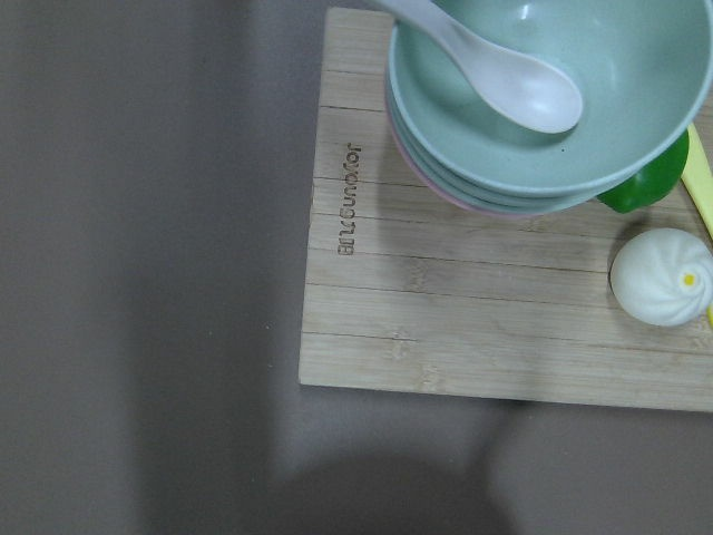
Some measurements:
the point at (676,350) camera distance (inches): 13.3
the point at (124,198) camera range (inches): 13.2
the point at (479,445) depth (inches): 13.6
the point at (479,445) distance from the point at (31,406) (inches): 11.7
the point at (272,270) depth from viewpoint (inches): 13.3
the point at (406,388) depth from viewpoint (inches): 13.1
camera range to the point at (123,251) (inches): 13.2
